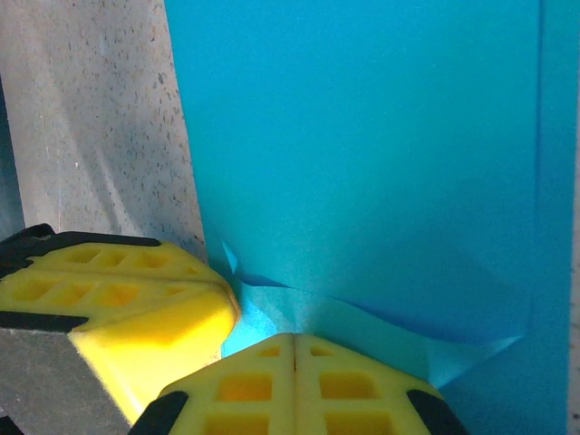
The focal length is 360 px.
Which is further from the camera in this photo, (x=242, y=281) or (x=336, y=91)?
(x=242, y=281)

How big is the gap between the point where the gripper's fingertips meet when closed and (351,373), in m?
0.02

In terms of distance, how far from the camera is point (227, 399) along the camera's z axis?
7.1cm

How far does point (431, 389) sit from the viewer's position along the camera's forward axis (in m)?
0.07

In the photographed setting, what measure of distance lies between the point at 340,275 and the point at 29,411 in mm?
87

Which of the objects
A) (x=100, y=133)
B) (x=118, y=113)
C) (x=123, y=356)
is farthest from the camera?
(x=100, y=133)

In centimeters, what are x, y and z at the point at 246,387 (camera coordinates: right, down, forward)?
(-0.9, 3.4, 7.3)

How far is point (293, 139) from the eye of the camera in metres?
0.09

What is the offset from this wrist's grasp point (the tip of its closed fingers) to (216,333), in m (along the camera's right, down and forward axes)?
(-0.023, -0.003, 0.008)

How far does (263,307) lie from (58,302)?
0.180 feet

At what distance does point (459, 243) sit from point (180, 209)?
0.11 m

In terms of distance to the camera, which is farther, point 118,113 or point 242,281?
point 118,113

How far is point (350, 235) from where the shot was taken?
77mm

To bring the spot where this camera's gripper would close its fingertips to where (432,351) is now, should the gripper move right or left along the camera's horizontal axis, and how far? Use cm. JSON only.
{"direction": "right", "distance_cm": 2.5}

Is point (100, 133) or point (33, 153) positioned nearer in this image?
point (100, 133)

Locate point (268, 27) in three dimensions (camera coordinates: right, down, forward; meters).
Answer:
(-0.006, -0.047, 0.086)

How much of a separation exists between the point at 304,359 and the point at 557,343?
0.04 m

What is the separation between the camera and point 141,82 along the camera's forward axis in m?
0.15

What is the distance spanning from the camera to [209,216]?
12.0 centimetres

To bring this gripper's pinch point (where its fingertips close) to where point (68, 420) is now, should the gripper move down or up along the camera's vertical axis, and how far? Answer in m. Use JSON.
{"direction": "down", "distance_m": 0.017}

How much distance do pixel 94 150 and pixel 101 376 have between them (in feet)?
0.56

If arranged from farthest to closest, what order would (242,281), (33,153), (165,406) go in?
(33,153)
(242,281)
(165,406)

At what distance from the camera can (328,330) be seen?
0.284 feet

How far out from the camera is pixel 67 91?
0.794ft

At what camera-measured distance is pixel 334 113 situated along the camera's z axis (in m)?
0.07

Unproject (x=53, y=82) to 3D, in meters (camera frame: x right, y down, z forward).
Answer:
(-0.184, -0.107, 0.271)

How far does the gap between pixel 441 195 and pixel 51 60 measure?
1.030 feet
